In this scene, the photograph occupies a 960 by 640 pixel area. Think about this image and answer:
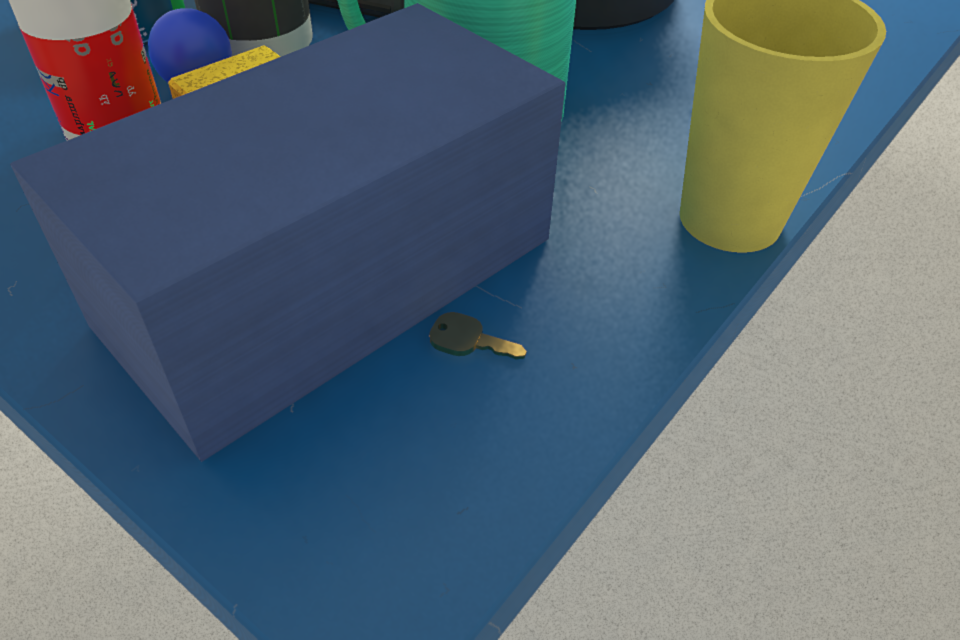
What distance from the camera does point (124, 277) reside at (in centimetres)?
23.2

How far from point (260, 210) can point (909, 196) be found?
1.840 m

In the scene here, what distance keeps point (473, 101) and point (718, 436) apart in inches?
44.40

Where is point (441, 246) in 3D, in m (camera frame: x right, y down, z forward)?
(-0.015, -0.029, 0.314)

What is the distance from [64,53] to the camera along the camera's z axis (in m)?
0.329

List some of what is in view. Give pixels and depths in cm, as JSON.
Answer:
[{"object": "ball", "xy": [186, 42], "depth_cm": 41.9}, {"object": "key", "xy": [469, 337], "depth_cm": 32.4}]

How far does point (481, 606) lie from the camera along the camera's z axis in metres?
0.251

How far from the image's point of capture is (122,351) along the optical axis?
293mm

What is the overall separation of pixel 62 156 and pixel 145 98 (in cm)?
10.0

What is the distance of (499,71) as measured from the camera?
0.315 metres

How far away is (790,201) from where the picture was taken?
0.348 metres

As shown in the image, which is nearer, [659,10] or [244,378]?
[244,378]

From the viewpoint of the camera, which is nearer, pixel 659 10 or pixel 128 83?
pixel 128 83

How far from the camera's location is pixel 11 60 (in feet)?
1.542

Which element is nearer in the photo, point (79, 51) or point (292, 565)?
point (292, 565)

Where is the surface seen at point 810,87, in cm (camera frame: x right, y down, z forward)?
(12.1, -8.5, 29.7)

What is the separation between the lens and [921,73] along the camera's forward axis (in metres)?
0.481

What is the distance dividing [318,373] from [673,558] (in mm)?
988
